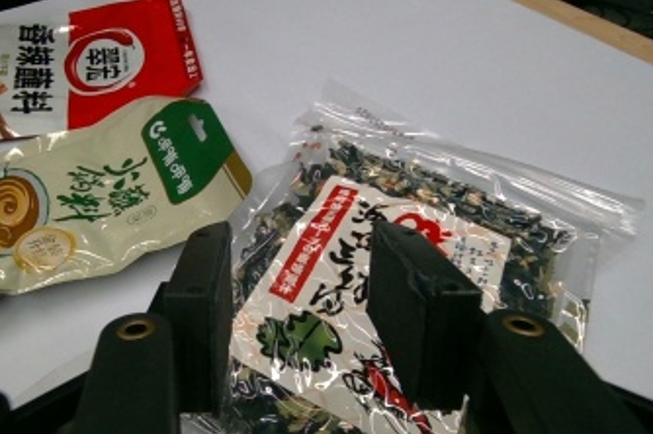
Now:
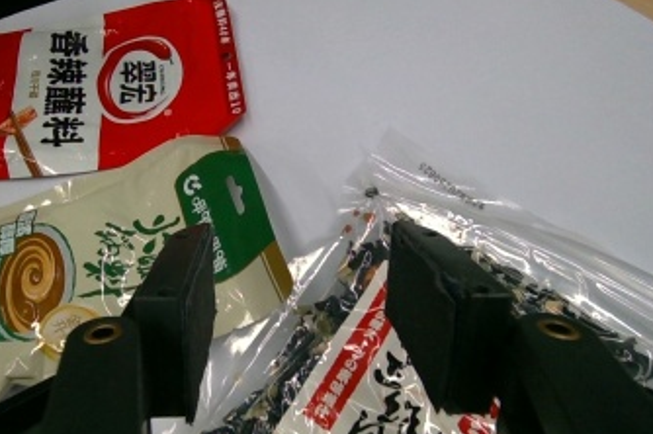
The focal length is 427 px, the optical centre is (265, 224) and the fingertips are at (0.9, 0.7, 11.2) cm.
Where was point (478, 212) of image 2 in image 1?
[408, 140]
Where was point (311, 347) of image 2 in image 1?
[272, 241]
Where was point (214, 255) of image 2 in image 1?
[180, 180]
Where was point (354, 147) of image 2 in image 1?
[298, 102]
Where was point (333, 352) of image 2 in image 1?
[291, 242]
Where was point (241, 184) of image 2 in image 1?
[202, 118]
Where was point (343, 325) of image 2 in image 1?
[298, 222]
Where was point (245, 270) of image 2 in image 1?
[209, 185]
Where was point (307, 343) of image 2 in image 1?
[268, 239]
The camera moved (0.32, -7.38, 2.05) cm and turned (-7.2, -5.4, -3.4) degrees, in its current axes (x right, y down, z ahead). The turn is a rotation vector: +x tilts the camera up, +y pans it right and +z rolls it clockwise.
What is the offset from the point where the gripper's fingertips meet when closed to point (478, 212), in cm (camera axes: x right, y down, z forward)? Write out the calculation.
Same point in image 1: (408, 140)
Lens distortion: small
With the camera's turn undone = (408, 140) rotated by (7.2, 5.4, 3.4) degrees = (467, 89)
Shift in y = 89 − 212 = -123 px
Pixels from centre = 89 − 224 = -135 px
Depth = (focal length × move down − pixels from centre × move ahead) / shift = (427 × (-7.38) − (-135) × 2.05) / (-123) = (-3151.26 − (-276.75)) / (-123) = -2874.51 / (-123) = 23.4 cm
Right of the camera = (x − centre x) × depth / focal length = (478 − 265) × 23.4 / 427 = 11.7 cm
Down from the camera = (y − centre y) × depth / focal length = (212 − 224) × 23.4 / 427 = -0.7 cm
From the fingertips = (right, down, depth) − fingertips = (11.7, -0.7, 23.4) − (0.9, 0.7, 11.2) = (10.8, -1.4, 12.2) cm
Would closing now pinch that exact spot? no
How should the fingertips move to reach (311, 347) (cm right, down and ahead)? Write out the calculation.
Same point in image 1: (272, 241)
Lens distortion: small
With the camera's turn undone = (272, 241) rotated by (7.2, 5.4, 3.4) degrees = (313, 189)
Shift in y = 189 − 347 = -158 px
Pixels from centre = 189 − 224 = -35 px
Depth = (focal length × move down − pixels from centre × move ahead) / shift = (427 × (-7.38) − (-35) × 2.05) / (-158) = (-3151.26 − (-71.75)) / (-158) = -3079.51 / (-158) = 19.5 cm
Right of the camera = (x − centre x) × depth / focal length = (311 − 265) × 19.5 / 427 = 2.1 cm
Down from the camera = (y − centre y) × depth / focal length = (347 − 224) × 19.5 / 427 = 5.6 cm
From the fingertips = (right, down, depth) − fingertips = (2.1, 5.6, 19.5) − (0.9, 0.7, 11.2) = (1.2, 4.9, 8.3) cm
Would closing now pinch that exact spot? no
